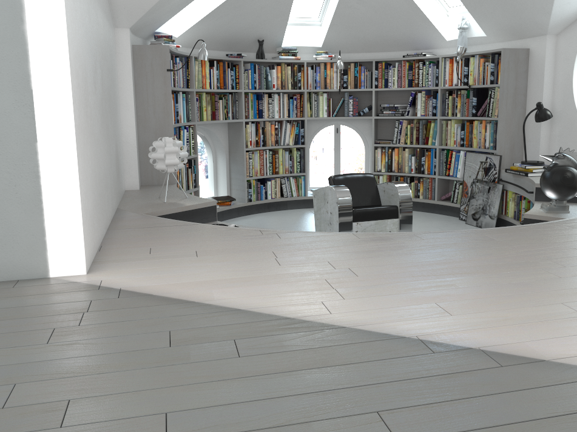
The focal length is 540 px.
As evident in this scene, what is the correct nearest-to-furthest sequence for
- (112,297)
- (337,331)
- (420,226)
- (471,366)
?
(471,366)
(337,331)
(112,297)
(420,226)

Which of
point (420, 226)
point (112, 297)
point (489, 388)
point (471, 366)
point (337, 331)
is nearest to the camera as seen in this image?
point (489, 388)

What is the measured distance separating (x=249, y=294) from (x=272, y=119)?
5202 millimetres

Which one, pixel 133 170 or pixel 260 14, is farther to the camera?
pixel 260 14

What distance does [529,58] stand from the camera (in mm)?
6013

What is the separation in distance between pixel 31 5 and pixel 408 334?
206 cm

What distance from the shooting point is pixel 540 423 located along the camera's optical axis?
135 centimetres

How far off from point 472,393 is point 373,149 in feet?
20.2

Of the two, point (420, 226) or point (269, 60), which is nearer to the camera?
point (420, 226)

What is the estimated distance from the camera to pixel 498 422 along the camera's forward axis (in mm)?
1355

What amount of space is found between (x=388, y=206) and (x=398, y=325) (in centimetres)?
356

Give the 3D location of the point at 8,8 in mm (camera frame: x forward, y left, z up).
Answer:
(2274, 1201, 889)

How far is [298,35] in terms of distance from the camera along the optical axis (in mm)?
7324

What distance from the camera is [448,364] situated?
165 centimetres

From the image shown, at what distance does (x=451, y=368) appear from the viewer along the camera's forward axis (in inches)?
64.1

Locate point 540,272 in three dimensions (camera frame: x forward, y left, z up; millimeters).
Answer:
(2489, -1164, -262)

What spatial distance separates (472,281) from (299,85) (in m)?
5.35

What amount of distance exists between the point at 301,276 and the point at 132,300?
0.75 metres

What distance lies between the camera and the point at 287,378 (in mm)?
1582

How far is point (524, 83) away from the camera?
6074 mm

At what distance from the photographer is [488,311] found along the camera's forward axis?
2056mm

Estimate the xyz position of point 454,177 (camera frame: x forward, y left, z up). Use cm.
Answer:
(690, -214, 50)

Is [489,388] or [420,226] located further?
[420,226]
